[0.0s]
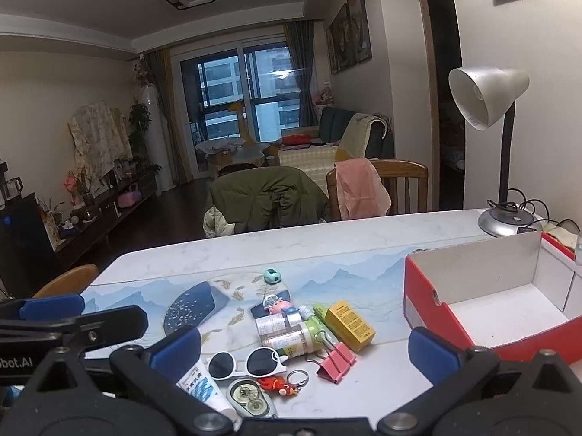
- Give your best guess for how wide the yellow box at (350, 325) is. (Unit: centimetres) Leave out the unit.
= 4
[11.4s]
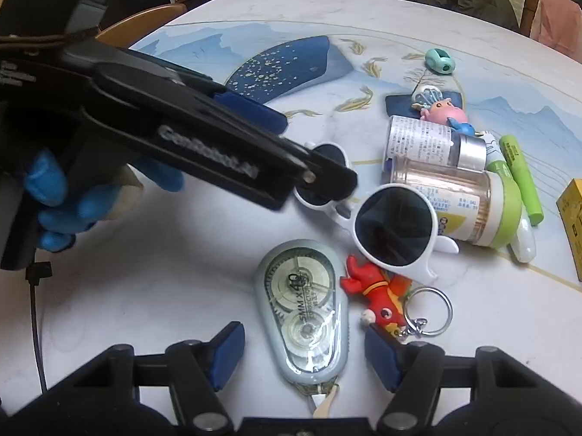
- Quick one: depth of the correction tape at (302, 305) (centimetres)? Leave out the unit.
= 17
